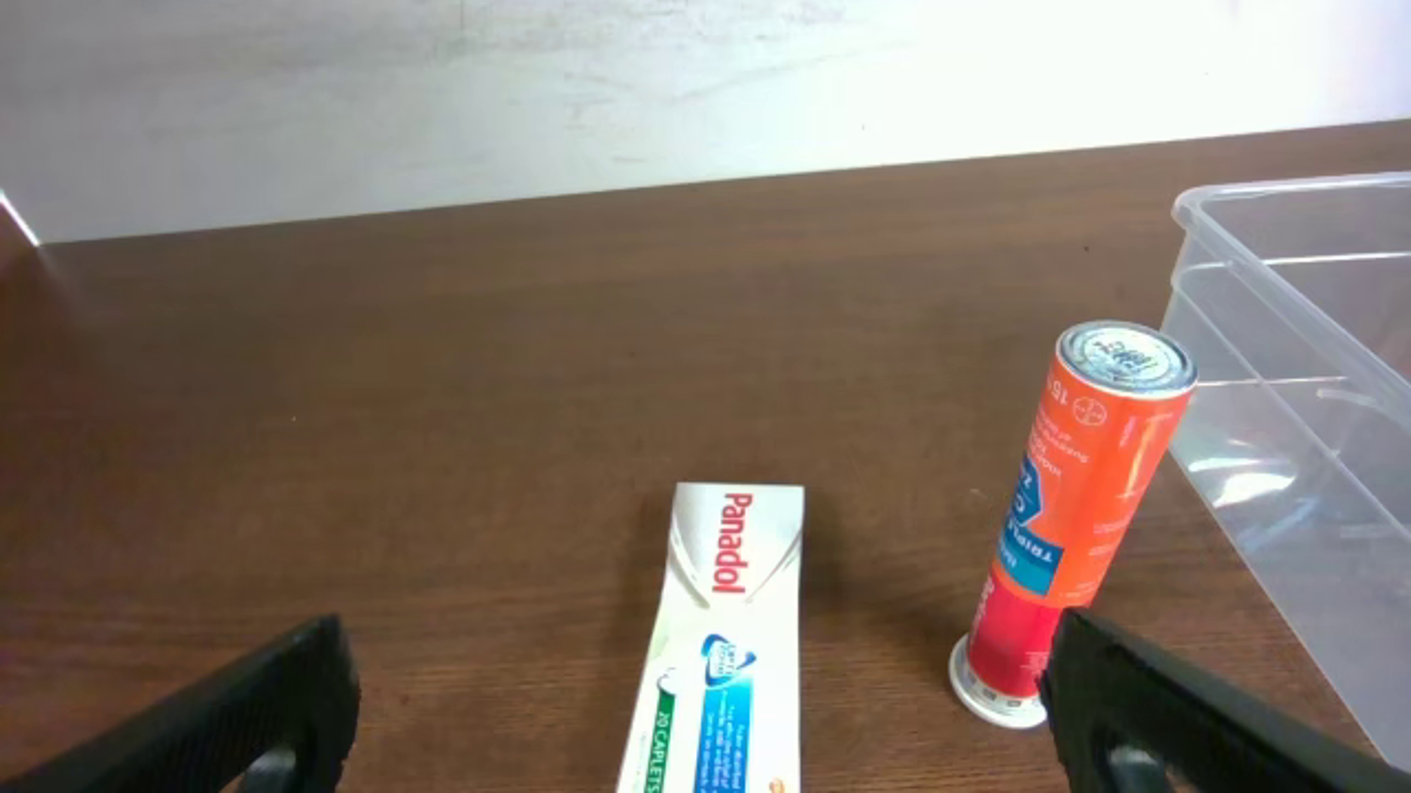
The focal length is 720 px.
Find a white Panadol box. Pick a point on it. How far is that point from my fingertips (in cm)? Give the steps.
Where the fingertips would meet: at (701, 651), depth ≈ 9.5 cm
White Panadol box: at (713, 739), depth ≈ 20.4 cm
Forward = object depth − fingertip depth = 20.4 − 9.5 = 10.9 cm
Right of the fingertips ≈ 0.2 cm
Down from the fingertips ≈ 6.4 cm
Total distance = √(forward² + right² + down²) = √(10.9² + 0.2² + 6.4²) = 12.6 cm
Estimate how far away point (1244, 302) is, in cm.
25.3
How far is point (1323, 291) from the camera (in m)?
0.305
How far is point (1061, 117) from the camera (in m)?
0.567
